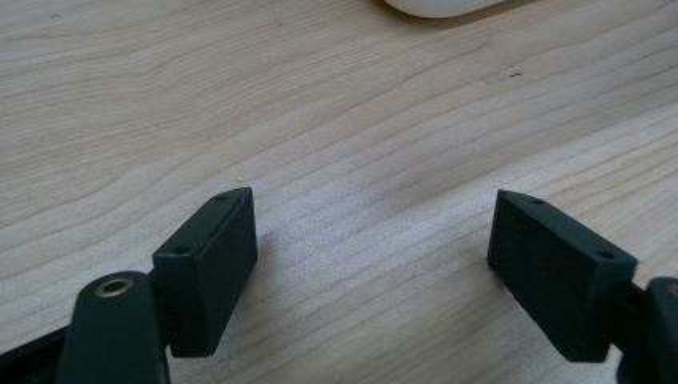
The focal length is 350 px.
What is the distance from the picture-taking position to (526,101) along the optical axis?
0.136 metres

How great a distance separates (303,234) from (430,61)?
0.093 metres

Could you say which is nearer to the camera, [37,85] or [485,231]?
[485,231]

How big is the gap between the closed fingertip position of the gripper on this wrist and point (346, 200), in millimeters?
9

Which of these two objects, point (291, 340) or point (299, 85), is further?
point (299, 85)

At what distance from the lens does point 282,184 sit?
0.386 feet

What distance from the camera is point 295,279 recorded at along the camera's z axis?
10.3cm

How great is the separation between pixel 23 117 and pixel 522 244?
6.83 inches

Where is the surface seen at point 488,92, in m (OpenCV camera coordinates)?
(0.060, -0.040, 0.138)

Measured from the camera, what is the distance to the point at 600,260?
58 mm

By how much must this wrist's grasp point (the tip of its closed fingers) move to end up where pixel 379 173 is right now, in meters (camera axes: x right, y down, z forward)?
(0.004, -0.014, 0.006)

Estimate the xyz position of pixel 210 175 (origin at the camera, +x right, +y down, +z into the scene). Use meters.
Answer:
(-0.044, -0.006, 0.119)

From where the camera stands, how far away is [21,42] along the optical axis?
150 millimetres

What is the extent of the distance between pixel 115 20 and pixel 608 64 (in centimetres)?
21.8

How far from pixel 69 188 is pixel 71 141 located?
0.81 inches

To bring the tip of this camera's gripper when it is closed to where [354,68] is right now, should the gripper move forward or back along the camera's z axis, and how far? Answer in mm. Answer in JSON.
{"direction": "forward", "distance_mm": 31}

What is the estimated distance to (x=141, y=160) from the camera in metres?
0.122

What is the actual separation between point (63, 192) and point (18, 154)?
0.087 feet

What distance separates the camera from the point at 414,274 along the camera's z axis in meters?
0.103

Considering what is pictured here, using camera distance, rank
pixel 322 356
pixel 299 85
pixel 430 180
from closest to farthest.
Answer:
pixel 322 356, pixel 430 180, pixel 299 85

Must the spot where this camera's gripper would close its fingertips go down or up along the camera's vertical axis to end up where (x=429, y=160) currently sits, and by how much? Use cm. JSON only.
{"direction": "up", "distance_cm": 1.9}

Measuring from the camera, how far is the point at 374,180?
119mm

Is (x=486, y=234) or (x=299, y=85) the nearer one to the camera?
(x=486, y=234)

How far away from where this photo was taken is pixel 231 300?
0.253 feet

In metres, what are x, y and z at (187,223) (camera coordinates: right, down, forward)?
(-0.033, 0.007, 0.074)

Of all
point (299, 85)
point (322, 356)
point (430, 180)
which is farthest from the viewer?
point (299, 85)

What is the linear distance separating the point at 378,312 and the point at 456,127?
7.4 cm
